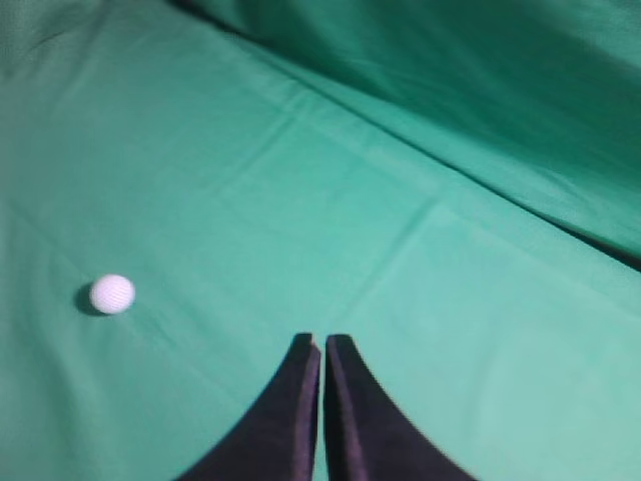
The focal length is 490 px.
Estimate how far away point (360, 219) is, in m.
0.590
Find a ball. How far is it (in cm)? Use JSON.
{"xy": [112, 295], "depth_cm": 50.5}
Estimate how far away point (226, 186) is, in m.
0.624
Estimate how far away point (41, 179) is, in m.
0.643
